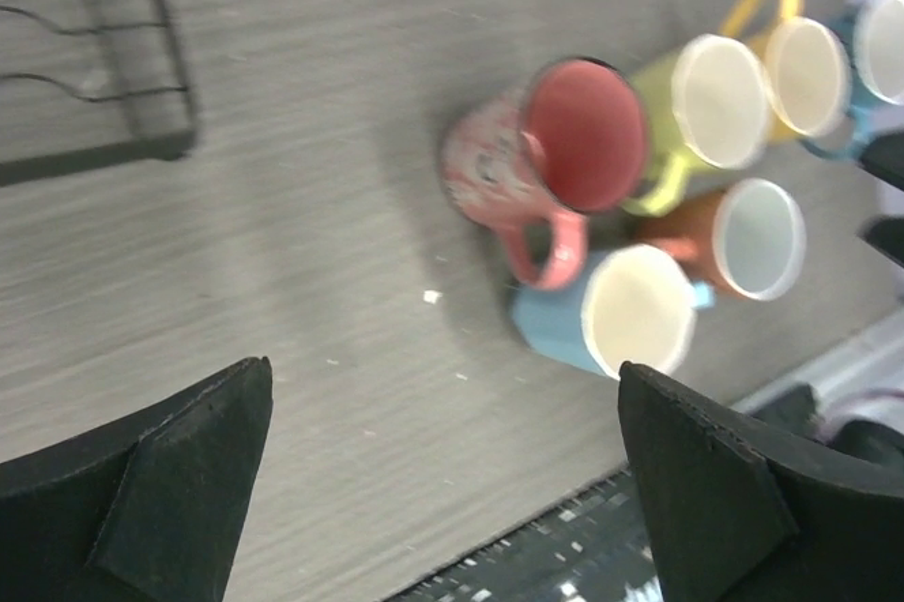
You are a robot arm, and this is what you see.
From the camera's view, to which side is the gripper displaced from the pink mug, left or right? Return JSON. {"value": "left"}
Are both of these false from the camera's view: 'the pink mug is left of the gripper' and 'the gripper is right of the pink mug'? Return JSON. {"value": "yes"}
